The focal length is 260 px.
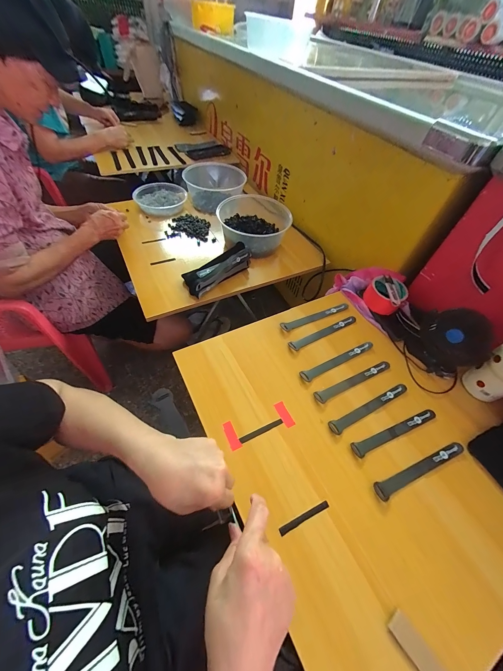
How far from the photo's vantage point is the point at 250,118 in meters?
1.06

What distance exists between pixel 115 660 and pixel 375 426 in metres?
0.44

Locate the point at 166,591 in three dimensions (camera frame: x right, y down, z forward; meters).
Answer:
(-0.128, 0.386, 0.386)

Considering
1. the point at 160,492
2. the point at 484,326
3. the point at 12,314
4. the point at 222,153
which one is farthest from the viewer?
the point at 222,153

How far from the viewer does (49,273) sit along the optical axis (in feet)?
2.14

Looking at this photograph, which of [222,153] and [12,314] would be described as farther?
[222,153]

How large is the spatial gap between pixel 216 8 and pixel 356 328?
5.827 feet

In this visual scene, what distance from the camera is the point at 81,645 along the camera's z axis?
212mm

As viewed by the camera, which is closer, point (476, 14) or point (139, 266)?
point (139, 266)

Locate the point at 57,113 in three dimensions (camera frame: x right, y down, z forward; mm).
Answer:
(-828, -944, 1089)

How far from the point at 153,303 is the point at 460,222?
0.96 metres

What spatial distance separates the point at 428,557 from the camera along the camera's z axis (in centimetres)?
36.5

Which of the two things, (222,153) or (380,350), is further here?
(222,153)

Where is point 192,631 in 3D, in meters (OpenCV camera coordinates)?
(-0.082, 0.416, 0.359)

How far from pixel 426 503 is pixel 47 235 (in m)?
1.04

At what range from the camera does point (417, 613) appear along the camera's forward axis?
0.33 m

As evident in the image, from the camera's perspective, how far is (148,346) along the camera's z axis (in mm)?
962

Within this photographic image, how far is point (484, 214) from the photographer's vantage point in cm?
49.9

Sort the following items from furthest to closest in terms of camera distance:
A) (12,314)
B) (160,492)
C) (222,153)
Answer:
(222,153) → (12,314) → (160,492)

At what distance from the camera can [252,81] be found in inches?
35.10

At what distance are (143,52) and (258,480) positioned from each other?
99.18 inches

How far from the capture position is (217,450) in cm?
32.0

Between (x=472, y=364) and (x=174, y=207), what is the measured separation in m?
1.01
